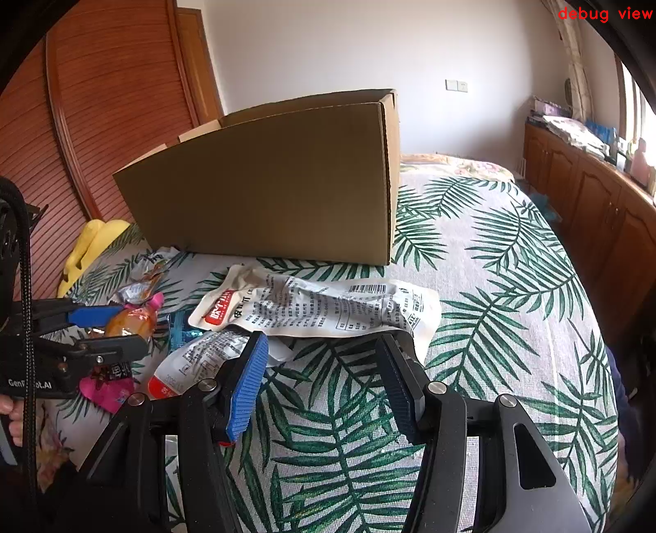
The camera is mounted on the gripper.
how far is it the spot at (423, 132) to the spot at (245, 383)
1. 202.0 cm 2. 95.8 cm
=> 1. 202.0 cm
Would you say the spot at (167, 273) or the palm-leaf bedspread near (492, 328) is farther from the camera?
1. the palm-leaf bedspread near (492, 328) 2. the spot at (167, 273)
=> 2. the spot at (167, 273)
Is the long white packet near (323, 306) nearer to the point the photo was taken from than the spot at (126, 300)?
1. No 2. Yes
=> 2. Yes
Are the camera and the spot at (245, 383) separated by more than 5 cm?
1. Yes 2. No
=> 1. Yes
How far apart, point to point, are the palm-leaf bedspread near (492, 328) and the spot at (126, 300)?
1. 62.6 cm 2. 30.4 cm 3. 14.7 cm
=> 2. 30.4 cm
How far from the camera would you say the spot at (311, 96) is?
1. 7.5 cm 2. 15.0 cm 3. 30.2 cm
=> 3. 30.2 cm
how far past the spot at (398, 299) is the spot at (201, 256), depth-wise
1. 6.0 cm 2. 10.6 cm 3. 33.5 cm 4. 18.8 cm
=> 2. 10.6 cm
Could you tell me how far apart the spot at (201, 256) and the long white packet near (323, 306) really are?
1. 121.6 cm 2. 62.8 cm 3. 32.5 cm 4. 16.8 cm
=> 4. 16.8 cm
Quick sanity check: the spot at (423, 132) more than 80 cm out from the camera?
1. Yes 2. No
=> 1. Yes
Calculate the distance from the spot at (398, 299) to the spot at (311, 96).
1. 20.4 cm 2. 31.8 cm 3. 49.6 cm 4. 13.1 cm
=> 2. 31.8 cm
